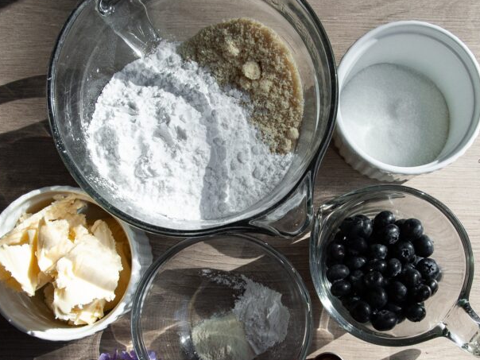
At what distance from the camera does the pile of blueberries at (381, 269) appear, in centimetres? Around 31.9 centimetres
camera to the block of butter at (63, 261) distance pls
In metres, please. Around 0.306 metres
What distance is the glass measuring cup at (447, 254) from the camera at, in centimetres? Around 33.8 centimetres
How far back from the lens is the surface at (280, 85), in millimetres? Around 313 millimetres
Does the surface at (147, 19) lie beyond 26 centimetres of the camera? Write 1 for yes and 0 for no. 1
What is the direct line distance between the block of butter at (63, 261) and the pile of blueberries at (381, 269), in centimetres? Around 17.5 centimetres
